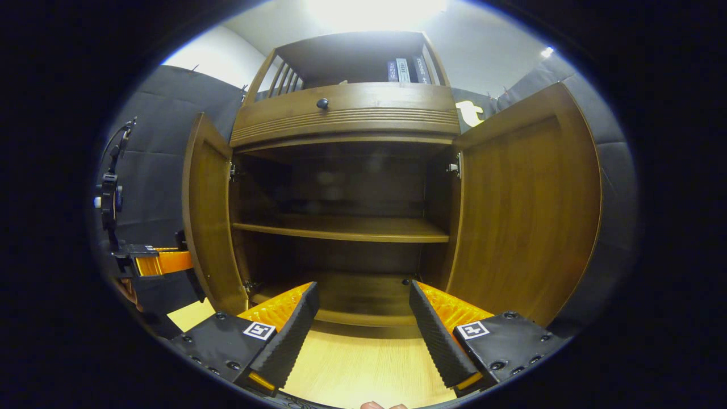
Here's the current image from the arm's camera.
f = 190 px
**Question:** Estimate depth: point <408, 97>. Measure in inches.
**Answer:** 11.6 in.

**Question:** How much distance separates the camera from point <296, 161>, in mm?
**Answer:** 690 mm.

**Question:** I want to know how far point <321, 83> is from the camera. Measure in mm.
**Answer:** 687 mm.

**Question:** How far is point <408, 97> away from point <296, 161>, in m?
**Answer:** 0.541 m.

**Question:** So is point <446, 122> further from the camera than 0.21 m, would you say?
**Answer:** Yes.

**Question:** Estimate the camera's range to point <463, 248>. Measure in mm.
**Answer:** 268 mm.

